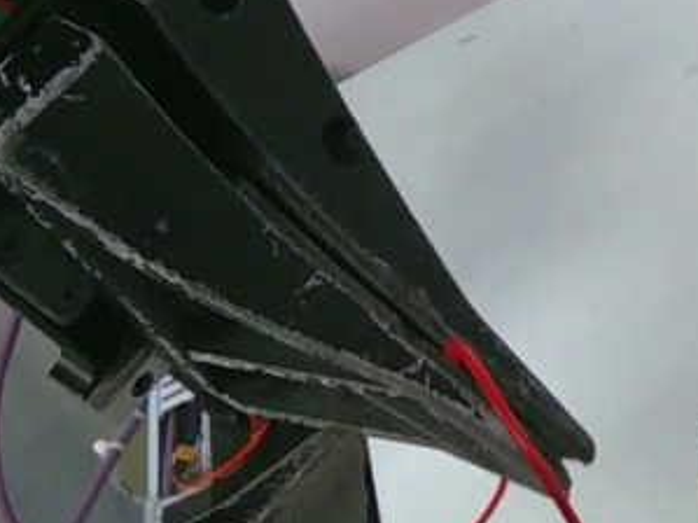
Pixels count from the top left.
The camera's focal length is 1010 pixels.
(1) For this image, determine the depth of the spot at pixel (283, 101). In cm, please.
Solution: Somewhere near 16.5 centimeters.
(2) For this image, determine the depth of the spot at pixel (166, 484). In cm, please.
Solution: Somewhere near 57.8 centimeters.
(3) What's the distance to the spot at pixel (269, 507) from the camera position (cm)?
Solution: 10.7 centimeters, roughly.
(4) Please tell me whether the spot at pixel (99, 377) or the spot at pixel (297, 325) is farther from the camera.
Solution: The spot at pixel (99, 377) sits farther back.
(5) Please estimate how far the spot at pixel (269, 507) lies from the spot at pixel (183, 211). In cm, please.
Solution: I'd say 6.3 centimeters.
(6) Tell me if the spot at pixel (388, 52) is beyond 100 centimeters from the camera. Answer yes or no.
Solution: No
